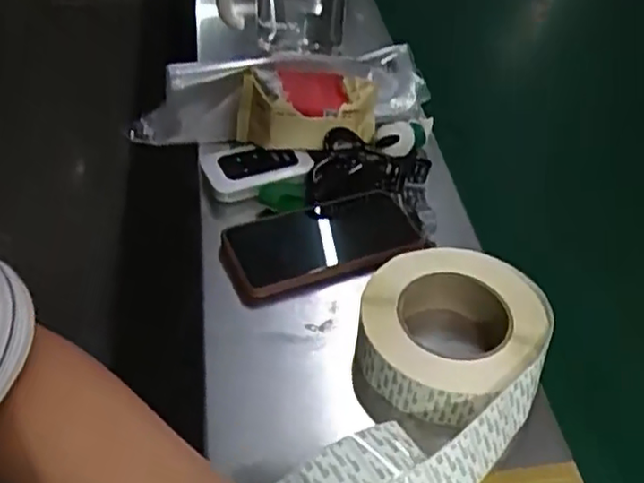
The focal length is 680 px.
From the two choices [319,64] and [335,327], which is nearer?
[335,327]

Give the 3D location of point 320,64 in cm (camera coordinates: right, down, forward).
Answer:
(-0.2, -17.4, 67.6)

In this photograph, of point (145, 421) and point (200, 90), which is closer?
point (145, 421)

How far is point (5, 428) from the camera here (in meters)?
0.36

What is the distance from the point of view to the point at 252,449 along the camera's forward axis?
481 mm

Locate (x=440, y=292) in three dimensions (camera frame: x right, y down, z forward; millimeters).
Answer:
(91, 39, 518)

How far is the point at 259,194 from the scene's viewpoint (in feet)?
2.01

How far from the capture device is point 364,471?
1.274 feet

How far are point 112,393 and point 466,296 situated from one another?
10.48 inches

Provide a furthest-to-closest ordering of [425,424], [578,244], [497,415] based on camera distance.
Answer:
[578,244] → [425,424] → [497,415]

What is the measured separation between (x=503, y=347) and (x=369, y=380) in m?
0.10

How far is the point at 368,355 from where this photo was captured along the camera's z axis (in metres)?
0.46

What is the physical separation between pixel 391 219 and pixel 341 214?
46mm

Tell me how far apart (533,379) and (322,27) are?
476 mm

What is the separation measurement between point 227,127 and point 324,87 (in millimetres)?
104

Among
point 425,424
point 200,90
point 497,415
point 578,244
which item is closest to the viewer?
point 497,415

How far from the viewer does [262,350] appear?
19.84 inches

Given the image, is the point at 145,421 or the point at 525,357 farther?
the point at 525,357

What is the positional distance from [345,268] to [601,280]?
87.3 centimetres

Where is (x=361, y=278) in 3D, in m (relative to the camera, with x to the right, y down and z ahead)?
(0.031, 0.029, 0.540)

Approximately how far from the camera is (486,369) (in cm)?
44.3

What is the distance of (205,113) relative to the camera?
66.0 centimetres

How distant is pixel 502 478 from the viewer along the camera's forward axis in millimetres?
434
